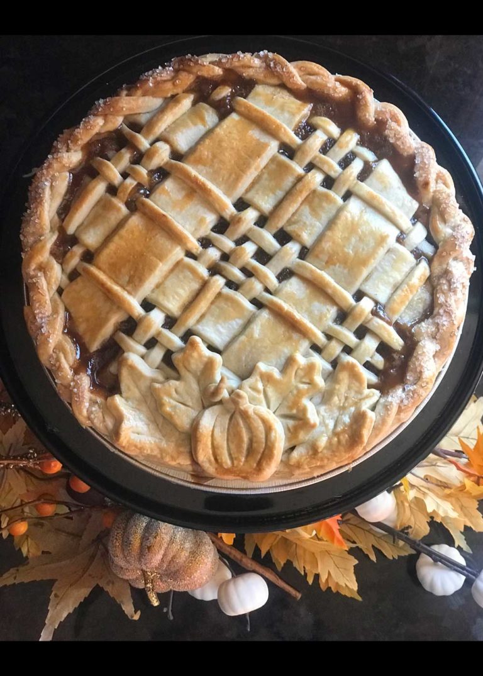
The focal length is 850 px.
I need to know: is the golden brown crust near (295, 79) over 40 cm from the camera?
Yes
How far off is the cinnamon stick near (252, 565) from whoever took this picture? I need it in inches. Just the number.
21.6
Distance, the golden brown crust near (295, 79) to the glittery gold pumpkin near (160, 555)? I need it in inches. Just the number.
11.5
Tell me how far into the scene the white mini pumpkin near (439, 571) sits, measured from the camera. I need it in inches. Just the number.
21.5
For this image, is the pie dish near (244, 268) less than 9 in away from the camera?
No
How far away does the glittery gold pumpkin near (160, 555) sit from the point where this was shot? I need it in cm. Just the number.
51.6
